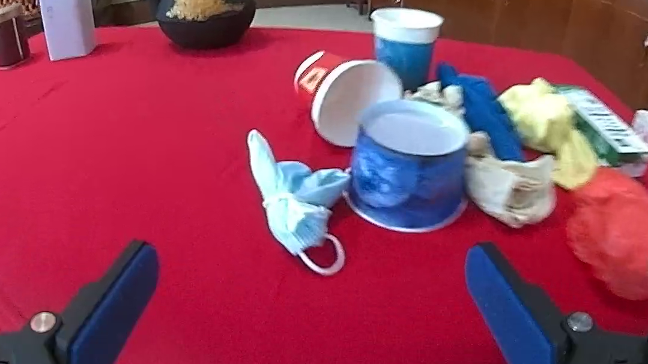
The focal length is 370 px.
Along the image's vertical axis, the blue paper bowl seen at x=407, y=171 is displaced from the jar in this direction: down.
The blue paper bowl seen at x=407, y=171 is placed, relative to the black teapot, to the right in this shot.
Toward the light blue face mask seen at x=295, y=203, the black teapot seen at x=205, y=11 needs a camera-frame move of 12.9 centimetres to the right, 20.2 centimetres down and 26.0 centimetres back.
